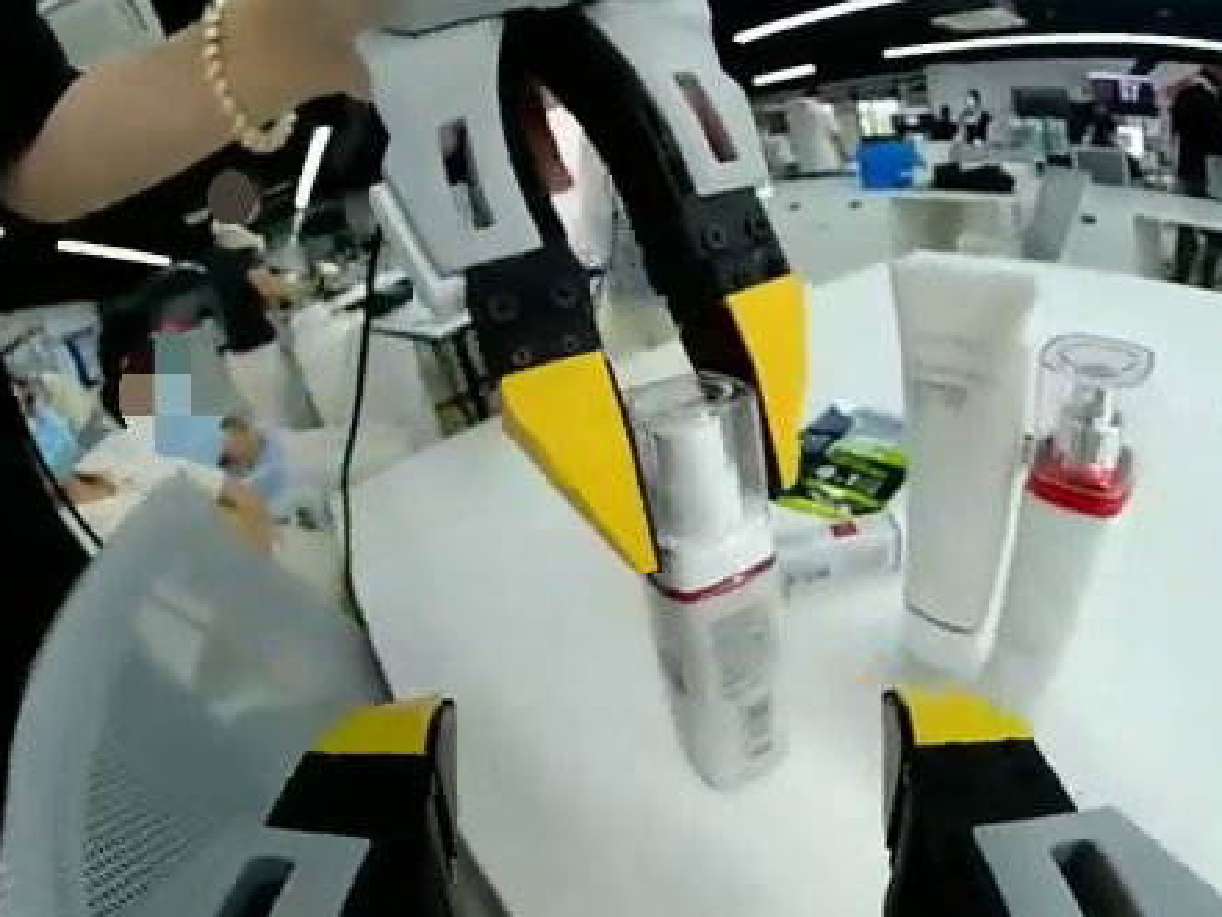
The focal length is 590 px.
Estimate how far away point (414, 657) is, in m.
0.331
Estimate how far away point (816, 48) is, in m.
4.522
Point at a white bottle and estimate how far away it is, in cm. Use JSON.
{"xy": [694, 425], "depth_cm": 11.7}
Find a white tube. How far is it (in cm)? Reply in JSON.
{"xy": [965, 314], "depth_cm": 18.3}
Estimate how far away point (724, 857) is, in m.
0.191
